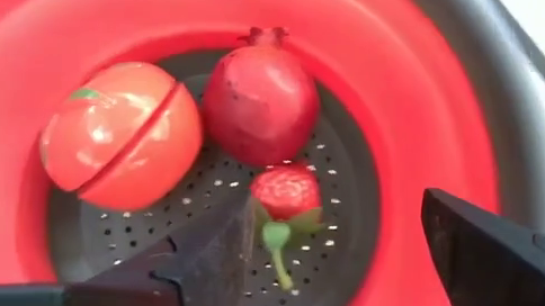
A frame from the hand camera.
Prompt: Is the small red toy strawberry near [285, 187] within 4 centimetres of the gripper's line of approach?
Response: yes

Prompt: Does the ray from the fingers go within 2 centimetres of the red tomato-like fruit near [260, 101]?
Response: no

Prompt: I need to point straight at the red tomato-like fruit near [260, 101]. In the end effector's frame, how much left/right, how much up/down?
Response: 2.9 centimetres left, then 2.4 centimetres up

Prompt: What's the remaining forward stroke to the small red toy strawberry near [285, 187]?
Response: 3.4 centimetres

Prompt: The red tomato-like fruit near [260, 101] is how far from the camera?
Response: 13.3 centimetres

